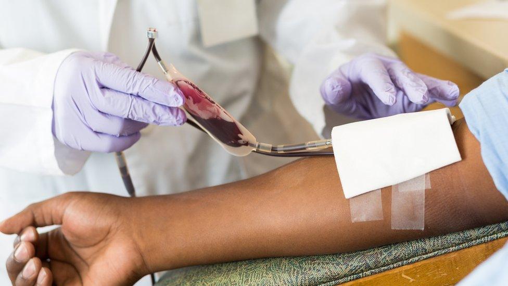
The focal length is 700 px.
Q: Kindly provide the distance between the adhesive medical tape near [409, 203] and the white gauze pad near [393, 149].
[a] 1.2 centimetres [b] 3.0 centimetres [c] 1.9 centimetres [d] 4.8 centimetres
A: [d] 4.8 centimetres
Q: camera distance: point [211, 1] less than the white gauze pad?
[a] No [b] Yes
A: [a] No
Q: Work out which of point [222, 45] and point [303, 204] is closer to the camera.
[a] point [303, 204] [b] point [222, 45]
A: [a] point [303, 204]
